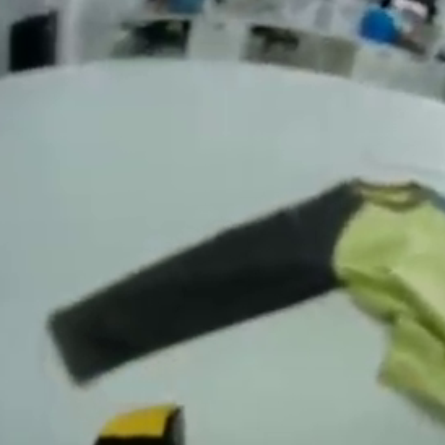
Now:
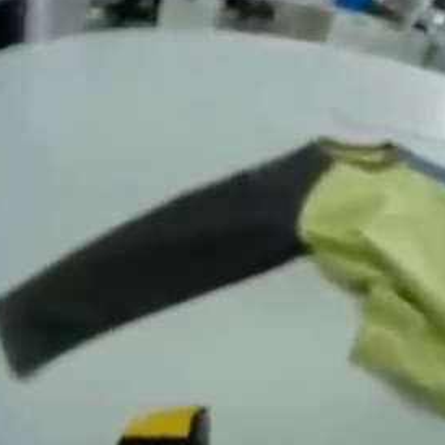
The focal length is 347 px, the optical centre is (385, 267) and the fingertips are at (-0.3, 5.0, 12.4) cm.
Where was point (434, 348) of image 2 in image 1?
out of view
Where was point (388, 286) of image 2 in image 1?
[412, 317]
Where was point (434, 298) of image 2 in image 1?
out of view
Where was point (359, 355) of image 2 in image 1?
[386, 377]
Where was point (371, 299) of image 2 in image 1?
[397, 329]
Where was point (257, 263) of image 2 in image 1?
[296, 294]
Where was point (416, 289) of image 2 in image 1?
[436, 320]
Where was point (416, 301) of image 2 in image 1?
[436, 331]
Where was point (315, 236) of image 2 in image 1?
[350, 272]
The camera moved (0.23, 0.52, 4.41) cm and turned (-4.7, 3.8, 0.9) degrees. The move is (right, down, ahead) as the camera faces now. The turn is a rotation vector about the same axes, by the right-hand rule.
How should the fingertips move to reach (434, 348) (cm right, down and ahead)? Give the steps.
In image 1: out of view, so can't triangulate
Depth ≈ 30.2 cm
Right of the camera ≈ 4.3 cm
Down from the camera ≈ 7.2 cm
Offset = (right, down, depth) − fingertips = (4.3, 7.2, 30.2) − (-0.3, 5.0, 12.4) = (4.6, 2.2, 17.8) cm
Would the fingertips close on that exact spot? no
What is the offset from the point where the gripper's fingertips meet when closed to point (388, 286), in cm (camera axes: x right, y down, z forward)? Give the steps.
In image 1: (412, 317)
Lens distortion: small
With the camera's turn undone = (412, 317) rotated by (4.7, -3.8, -0.9) degrees = (389, 288)
Parallax in y = 288 − 286 = 2 px, too small to triangulate
Depth ≈ 32.8 cm
Right of the camera = (x − centre x) × depth ÷ focal length = (388 − 385) × 32.8 ÷ 347 = 0.3 cm
Down from the camera = (y − centre y) × depth ÷ focal length = (286 − 267) × 32.8 ÷ 347 = 1.8 cm
Offset = (right, down, depth) − fingertips = (0.3, 1.8, 32.8) − (-0.3, 5.0, 12.4) = (0.6, -3.2, 20.4) cm
Would the fingertips close on that exact spot? no
